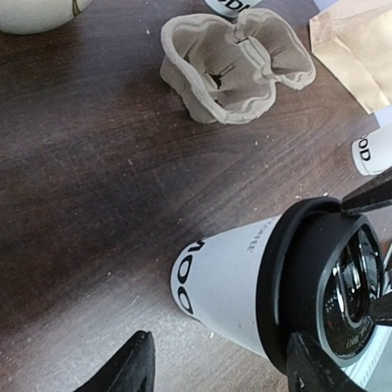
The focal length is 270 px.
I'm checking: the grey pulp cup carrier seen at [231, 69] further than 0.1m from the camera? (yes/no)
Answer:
Yes
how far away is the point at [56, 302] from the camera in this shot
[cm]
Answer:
14.4cm
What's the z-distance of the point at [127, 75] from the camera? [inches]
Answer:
8.0in
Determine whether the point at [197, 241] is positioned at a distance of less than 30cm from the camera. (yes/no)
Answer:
Yes
